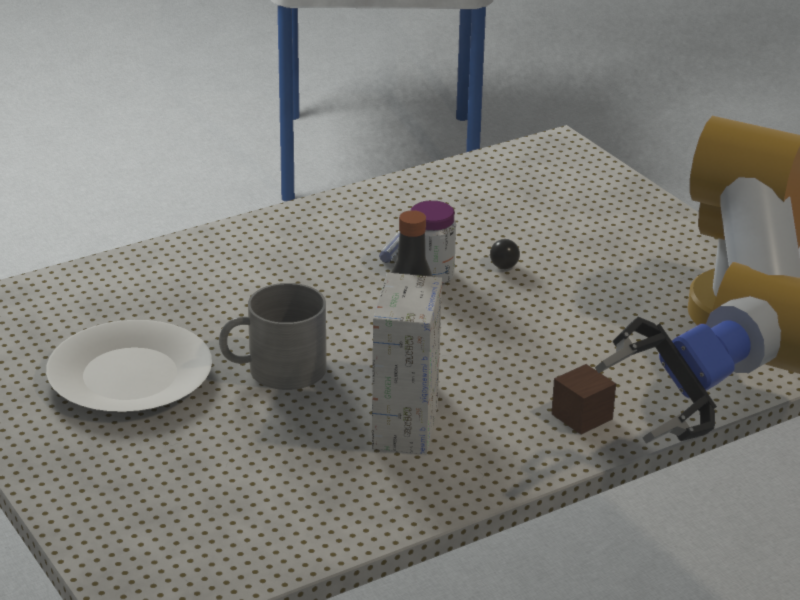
Q: distance from the mug at (283,336) to the block at (583,399) (centimetres)?
A: 35
Q: What is the depth value of the mug at (283,336) (centimetres)?
A: 214
Q: Estimate depth: the plate at (129,365). (in centimetres)
A: 221
Q: Determine the distance from the plate at (129,365) to the box at (406,362). (in centimetres)
A: 39
Q: Could you check if the block at (583,399) is closer to the camera than 90 cm?
A: no
Q: The surface at (681,304) vs the box at (406,362), which is nearer the lens?
A: box at (406,362)
Q: What's the camera's distance to the surface at (730,335) (centimetres)?
A: 200
